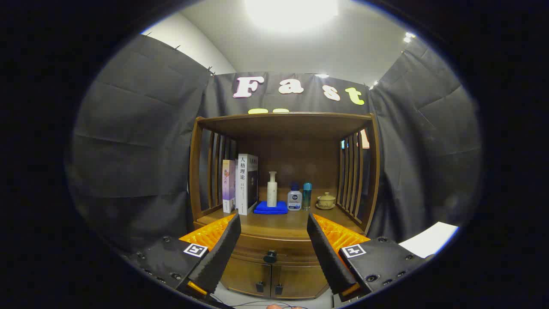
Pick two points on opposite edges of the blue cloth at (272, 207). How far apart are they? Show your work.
Actual size ≈ 12.5 cm
Endpoints: (255, 207), (286, 207)
Size in pixels = 286 − 255 = 31 px
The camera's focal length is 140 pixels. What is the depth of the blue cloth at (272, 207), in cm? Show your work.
Distance from the camera = focal length × actual size / size in pixels = 140 × 12.5 / 31 = 56.5 cm
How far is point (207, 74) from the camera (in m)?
1.04
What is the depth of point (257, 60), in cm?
151.3
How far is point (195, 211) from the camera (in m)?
0.38
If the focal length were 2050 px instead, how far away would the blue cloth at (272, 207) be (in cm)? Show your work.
Distance from the camera = focal length × actual size / size in pixels = 2050 × 12.5 / 31 = 826.6 cm
